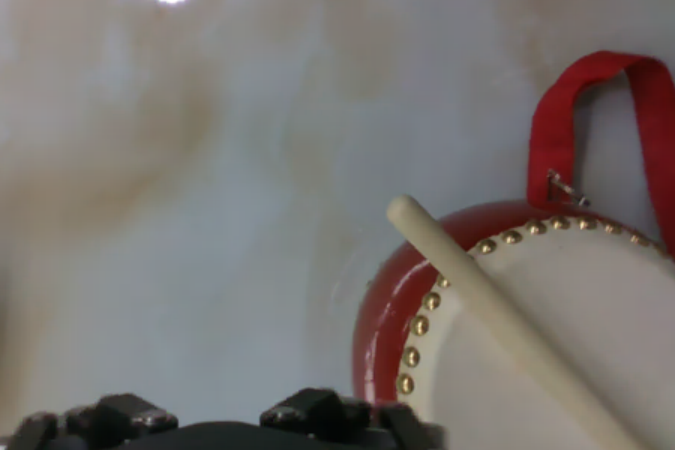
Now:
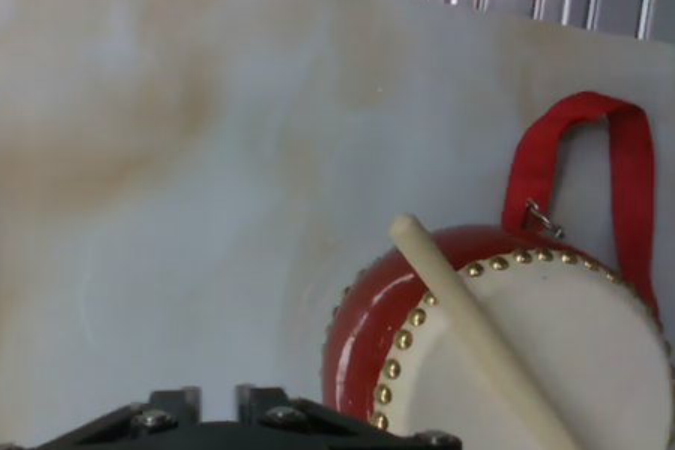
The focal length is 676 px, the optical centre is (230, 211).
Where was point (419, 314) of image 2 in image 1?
[433, 298]
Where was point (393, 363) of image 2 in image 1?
[412, 351]
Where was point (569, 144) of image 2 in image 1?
[589, 109]
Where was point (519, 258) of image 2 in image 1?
[533, 230]
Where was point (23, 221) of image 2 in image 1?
[43, 247]
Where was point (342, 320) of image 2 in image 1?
[366, 314]
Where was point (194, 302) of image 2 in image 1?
[217, 310]
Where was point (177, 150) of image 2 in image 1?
[184, 162]
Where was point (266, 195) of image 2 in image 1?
[277, 197]
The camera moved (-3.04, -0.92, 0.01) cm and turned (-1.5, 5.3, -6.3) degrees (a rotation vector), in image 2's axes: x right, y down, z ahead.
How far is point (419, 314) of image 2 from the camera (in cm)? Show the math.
Match in image 1: (433, 298)
Lens distortion: small
With the camera's turn undone = (433, 298) rotated by (1.5, -5.3, 6.3) degrees = (357, 296)
Disparity in x = 357 - 419 = -62 px
Pixels from centre = 357 - 230 = 127 px
Depth = (focal length * move right - pixels from centre * move ahead) / disparity = (676 * (-3.04) - 127 * 0.01) / (-62) = (-2055.04 - 1.27) / (-62) = -2056.31 / (-62) = 33.2 cm
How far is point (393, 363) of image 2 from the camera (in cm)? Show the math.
Match in image 1: (412, 351)
Lens distortion: small
With the camera's turn undone = (412, 351) rotated by (1.5, -5.3, 6.3) degrees = (331, 345)
Disparity in x = 331 - 393 = -62 px
Pixels from centre = 331 - 230 = 101 px
Depth = (focal length * move right - pixels from centre * move ahead) / disparity = (676 * (-3.04) - 101 * 0.01) / (-62) = (-2055.04 - 1.01) / (-62) = -2056.05 / (-62) = 33.2 cm
